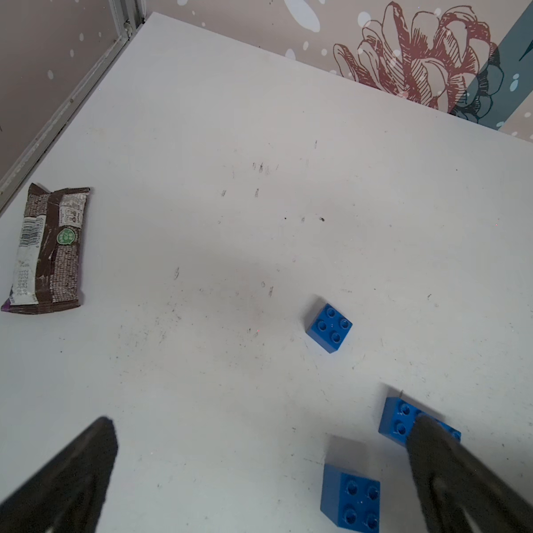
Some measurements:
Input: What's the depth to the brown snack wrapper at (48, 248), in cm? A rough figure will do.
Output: ~28 centimetres
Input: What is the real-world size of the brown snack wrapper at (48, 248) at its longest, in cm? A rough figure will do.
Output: ~11 centimetres
